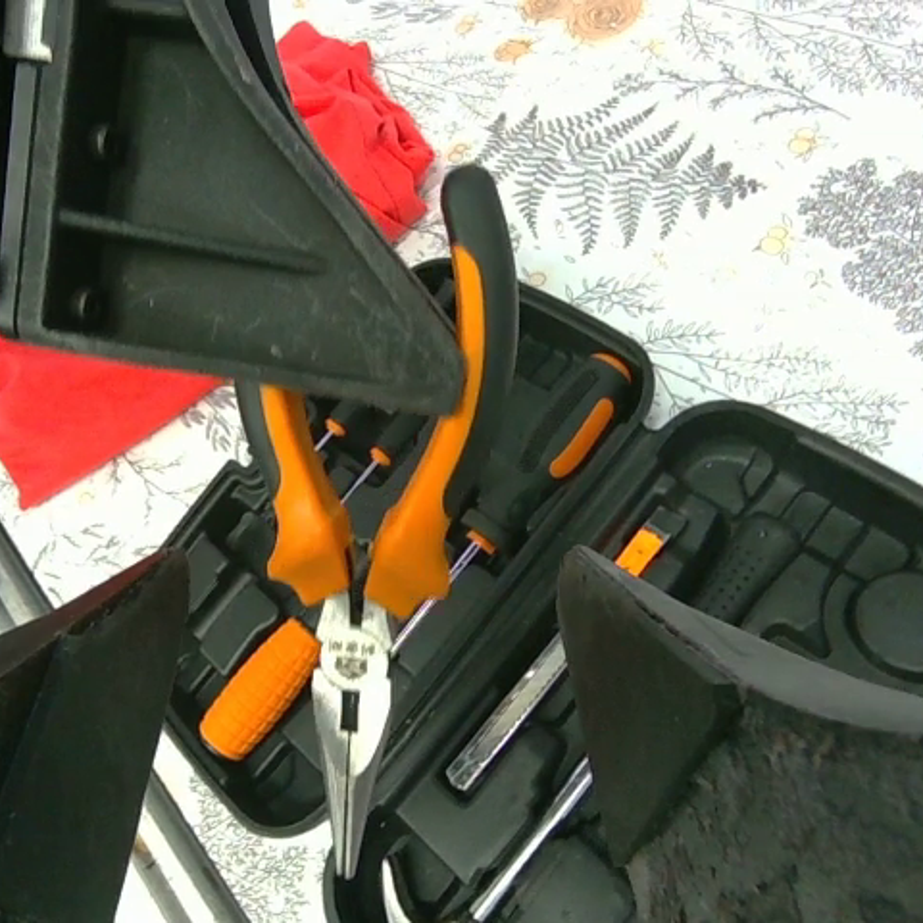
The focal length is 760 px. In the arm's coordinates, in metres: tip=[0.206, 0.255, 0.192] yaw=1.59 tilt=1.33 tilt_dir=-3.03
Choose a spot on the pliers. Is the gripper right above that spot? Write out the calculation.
Pliers: at (364, 585)
Where the gripper would land: (386, 577)
Gap right in the image ≈ -0.006 m
Gap up in the image ≈ 0.000 m
Image right, in the arm's axes = (cos(yaw), sin(yaw)) = (cos(1.59), sin(1.59)) = (-0.019, 1.000)
Image up, in the arm's axes = (-sin(yaw), cos(yaw)) = (-1.000, -0.019)
Move = gap right × image right + gap up × image up = -0.006 × (-0.019, 1.000) + 0.000 × (-1.000, -0.019) = (0.000, -0.006) m
New position = tip + move = (0.206, 0.255) + (0.000, -0.006) = (0.206, 0.249) m
Distance to move = √(0.000² + (-0.006)²) = 0.006 m
Lined up (within 0.02 m)? 0.006 < 0.02, so yes
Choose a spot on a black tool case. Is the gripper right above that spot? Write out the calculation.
Black tool case: at (800, 543)
Where the gripper would land: (386, 577)
Gap right in the image ≈ 0.107 m
Gap up in the image ≈ 0.047 m
Image right, in the arm's axes = (cos(yaw), sin(yaw)) = (cos(1.59), sin(1.59)) = (-0.019, 1.000)
Image up, in the arm's axes = (-sin(yaw), cos(yaw)) = (-1.000, -0.019)
Move = gap right × image right + gap up × image up = 0.107 × (-0.019, 1.000) + 0.047 × (-1.000, -0.019) = (-0.049, 0.106) m
New position = tip + move = (0.206, 0.255) + (-0.049, 0.106) = (0.157, 0.361) m
Distance to move = √((-0.049)² + 0.106²) = 0.117 m
Lined up (within 0.02 m)? 0.117 ≥ 0.02, so no
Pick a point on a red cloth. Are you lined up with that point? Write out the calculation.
Red cloth: at (62, 412)
Where the gripper would land: (386, 577)
Gap right in the image ≈ -0.244 m
Gap up in the image ≈ 0.162 m
Image right, in the arm's axes = (cos(yaw), sin(yaw)) = (cos(1.59), sin(1.59)) = (-0.019, 1.000)
Image up, in the arm's axes = (-sin(yaw), cos(yaw)) = (-1.000, -0.019)
Move = gap right × image right + gap up × image up = -0.244 × (-0.019, 1.000) + 0.162 × (-1.000, -0.019) = (-0.157, -0.247) m
New position = tip + move = (0.206, 0.255) + (-0.157, -0.247) = (0.049, 0.008) m
Distance to move = √((-0.157)² + (-0.247)²) = 0.293 m
Lined up (within 0.02 m)? 0.293 ≥ 0.02, so no
